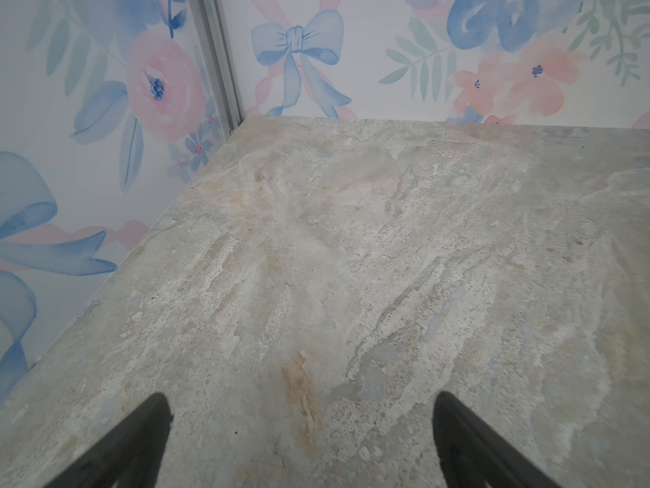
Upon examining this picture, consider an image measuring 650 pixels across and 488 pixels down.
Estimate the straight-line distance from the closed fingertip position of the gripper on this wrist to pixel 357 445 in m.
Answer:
0.09

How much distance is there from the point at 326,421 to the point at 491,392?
105 mm

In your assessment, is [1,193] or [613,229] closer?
[1,193]

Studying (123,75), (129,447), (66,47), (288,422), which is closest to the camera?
(129,447)

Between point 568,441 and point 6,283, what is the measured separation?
16.52 inches

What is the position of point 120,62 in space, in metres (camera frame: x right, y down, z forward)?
(-0.230, -0.191, 0.290)

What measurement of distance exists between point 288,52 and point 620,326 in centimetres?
47.2

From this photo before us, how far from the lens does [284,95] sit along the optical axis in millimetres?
459

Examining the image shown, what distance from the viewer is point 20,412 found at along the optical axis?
170mm

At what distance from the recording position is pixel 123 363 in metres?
0.19

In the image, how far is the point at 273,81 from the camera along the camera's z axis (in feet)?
1.47

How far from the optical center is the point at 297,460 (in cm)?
15.6

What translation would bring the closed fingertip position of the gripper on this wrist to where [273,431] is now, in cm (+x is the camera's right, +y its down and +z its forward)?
(-2.3, 5.6, 7.2)

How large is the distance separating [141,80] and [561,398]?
481 mm

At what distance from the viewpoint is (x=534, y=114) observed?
412 mm

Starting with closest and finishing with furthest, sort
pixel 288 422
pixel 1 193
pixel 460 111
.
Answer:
1. pixel 288 422
2. pixel 1 193
3. pixel 460 111

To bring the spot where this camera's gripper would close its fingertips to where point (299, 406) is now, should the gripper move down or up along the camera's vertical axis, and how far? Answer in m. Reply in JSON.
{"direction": "down", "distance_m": 0.046}

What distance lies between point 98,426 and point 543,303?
32.5 centimetres

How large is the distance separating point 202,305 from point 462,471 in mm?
204

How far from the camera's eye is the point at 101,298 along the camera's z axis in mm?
231

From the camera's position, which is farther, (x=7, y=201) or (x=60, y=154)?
(x=60, y=154)

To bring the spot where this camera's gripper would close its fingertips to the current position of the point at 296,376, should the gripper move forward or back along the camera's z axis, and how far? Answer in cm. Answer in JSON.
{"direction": "forward", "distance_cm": 9.3}

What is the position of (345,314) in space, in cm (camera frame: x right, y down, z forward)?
(1.5, 5.2, 21.7)

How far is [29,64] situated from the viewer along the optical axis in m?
0.21

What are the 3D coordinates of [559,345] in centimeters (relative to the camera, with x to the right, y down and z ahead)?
(15.9, 6.5, 20.0)

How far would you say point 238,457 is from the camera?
6.14 inches
